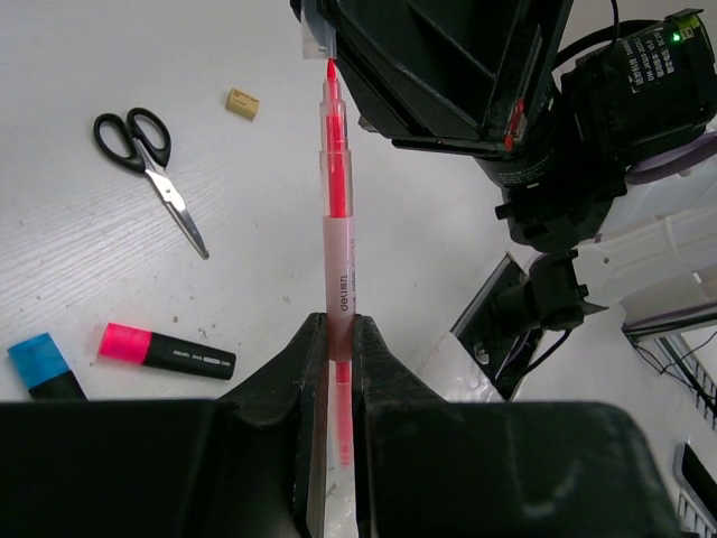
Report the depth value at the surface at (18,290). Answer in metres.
~0.318 m
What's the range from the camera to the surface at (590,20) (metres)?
~0.613 m
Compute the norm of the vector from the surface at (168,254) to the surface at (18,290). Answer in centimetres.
~11.1 cm
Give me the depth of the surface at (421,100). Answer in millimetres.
~153 mm
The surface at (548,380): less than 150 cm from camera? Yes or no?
Yes
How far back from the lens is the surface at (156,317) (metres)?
~0.366 m
